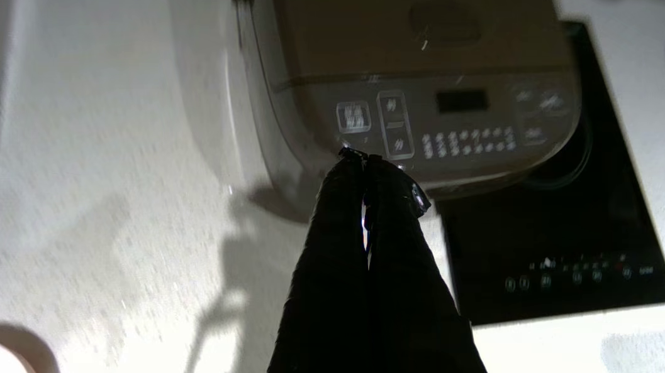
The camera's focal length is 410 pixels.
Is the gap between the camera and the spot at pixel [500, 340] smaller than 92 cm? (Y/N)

Y

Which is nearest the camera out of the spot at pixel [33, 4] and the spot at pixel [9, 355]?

The spot at pixel [9, 355]

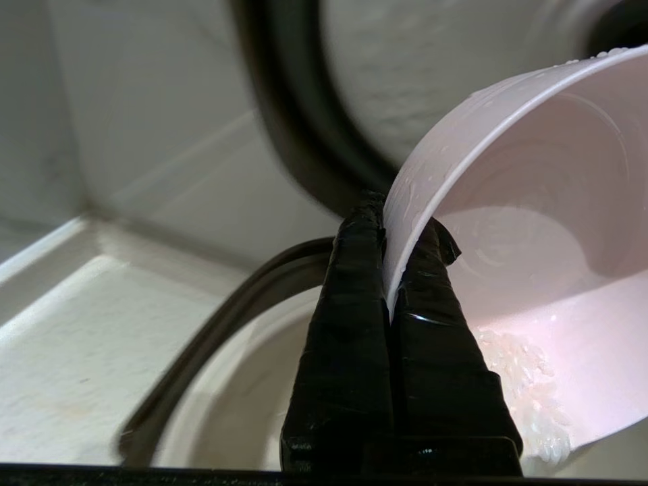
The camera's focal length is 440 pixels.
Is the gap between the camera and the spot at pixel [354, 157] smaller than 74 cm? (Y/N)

Y

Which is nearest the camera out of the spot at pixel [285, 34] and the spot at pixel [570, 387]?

The spot at pixel [570, 387]

